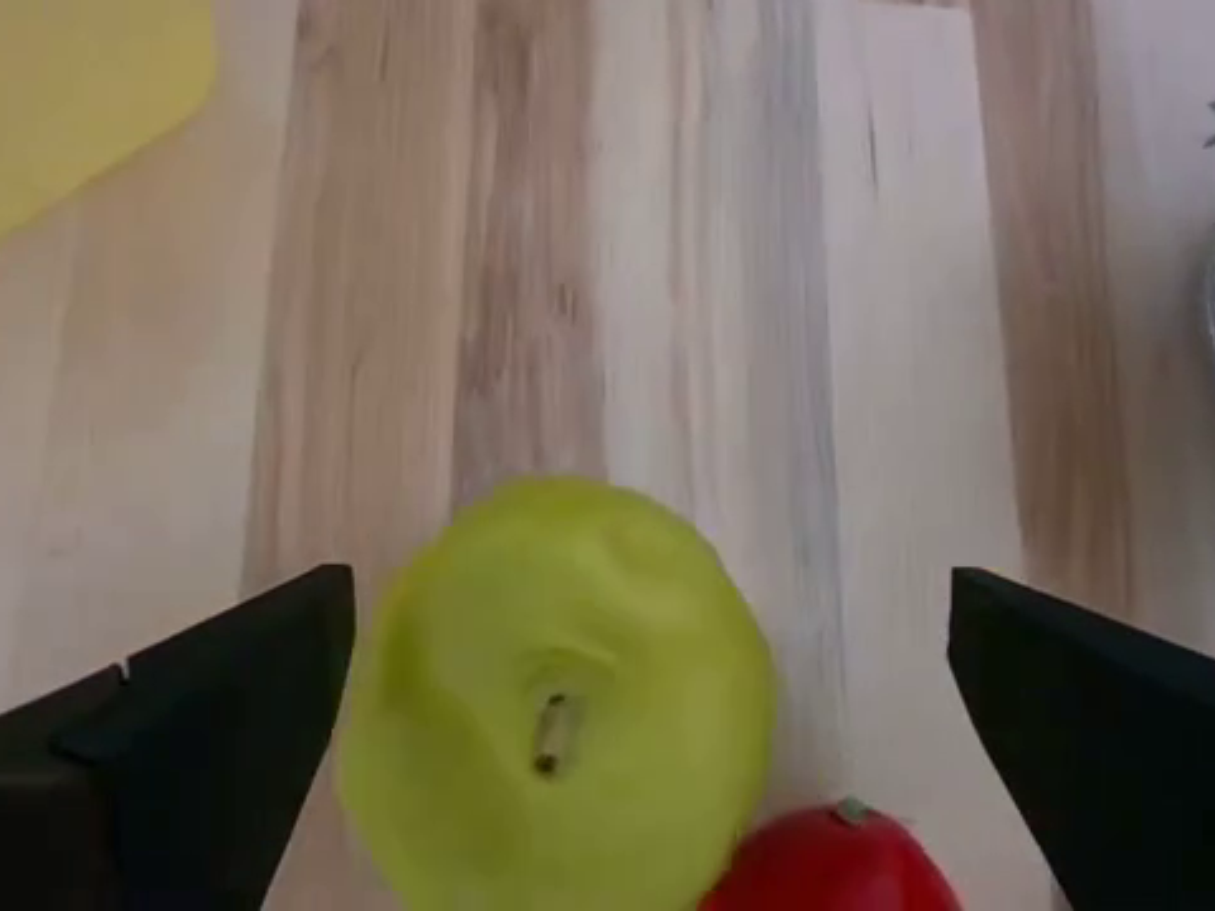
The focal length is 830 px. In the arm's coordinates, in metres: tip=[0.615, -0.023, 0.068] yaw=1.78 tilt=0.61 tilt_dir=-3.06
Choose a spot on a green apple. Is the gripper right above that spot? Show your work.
Green apple: pixel (555, 687)
Going straight down, the gripper lands at: (642, 603)
Error right in the image ≈ -0.013 m
Error up in the image ≈ -0.012 m
Image right, in the arm's axes = (cos(yaw), sin(yaw)) = (cos(1.78), sin(1.78)) = (-0.208, 0.978)
Image up, in the arm's axes = (-sin(yaw), cos(yaw)) = (-0.978, -0.208)
Move = error right · image right + error up · image up = -0.013 · (-0.208, 0.978) + (-0.012) · (-0.978, -0.208) = (0.014, -0.010) m
Target = tip + move = (0.615, -0.023) + (0.014, -0.010) = (0.629, -0.033) m
Length of the move = √(0.014² + (-0.010)²) = 0.017 m
Lined up (within 0.02 m)? 0.017 < 0.02, so yes
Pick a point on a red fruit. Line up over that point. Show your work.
Red fruit: pixel (841, 866)
Going straight down, the gripper lands at: (642, 603)
Error right in the image ≈ 0.039 m
Error up in the image ≈ -0.042 m
Image right, in the arm's axes = (cos(yaw), sin(yaw)) = (cos(1.78), sin(1.78)) = (-0.208, 0.978)
Image up, in the arm's axes = (-sin(yaw), cos(yaw)) = (-0.978, -0.208)
Move = error right · image right + error up · image up = 0.039 · (-0.208, 0.978) + (-0.042) · (-0.978, -0.208) = (0.033, 0.047) m
Target = tip + move = (0.615, -0.023) + (0.033, 0.047) = (0.648, 0.024) m
Length of the move = √(0.033² + 0.047²) = 0.057 m
Lined up before the move (within 0.02 m)? 0.057 ≥ 0.02, so no
